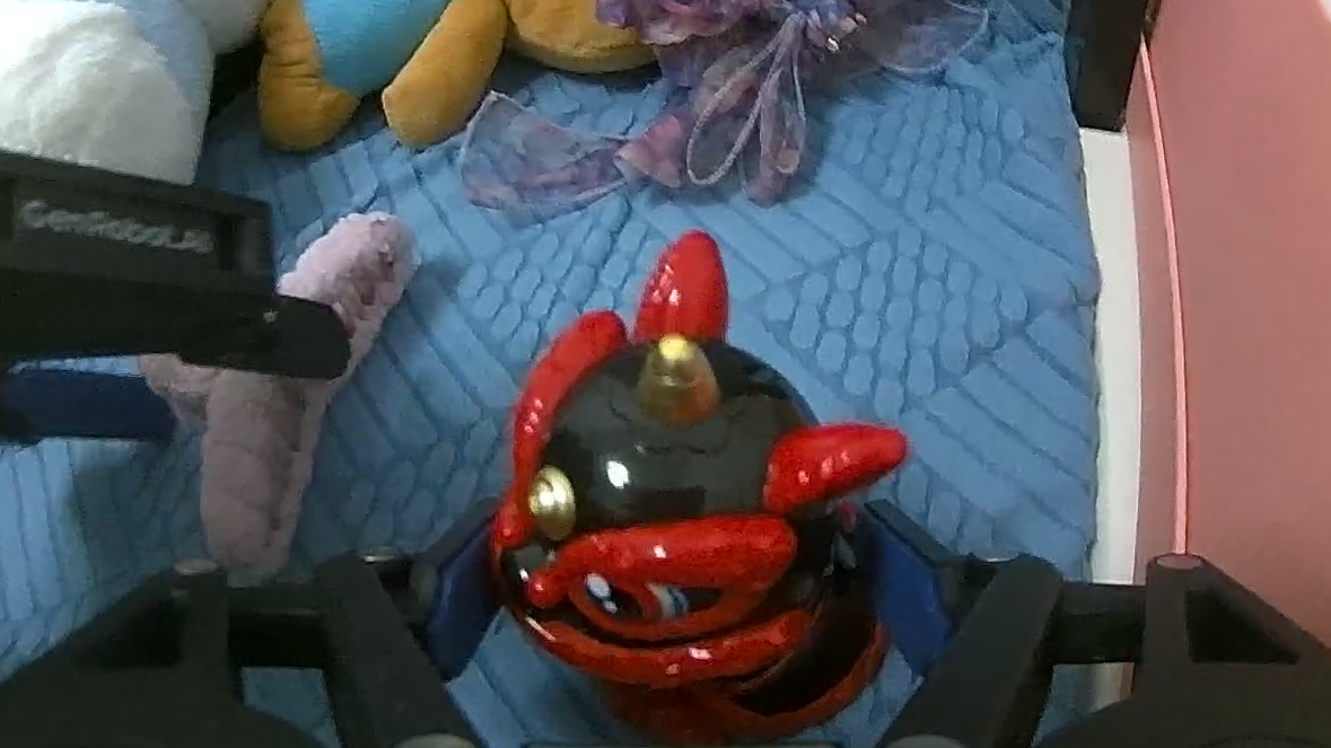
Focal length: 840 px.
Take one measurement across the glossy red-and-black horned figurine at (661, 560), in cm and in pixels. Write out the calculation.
Real size ≈ 5.1 cm
Endpoints: (560, 659), (811, 415)
Size in pixels = sqrt((811 - 560)^2 + (659 - 415)^2) = 350 px
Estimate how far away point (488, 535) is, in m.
0.119
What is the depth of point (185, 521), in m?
0.194
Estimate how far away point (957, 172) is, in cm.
26.7
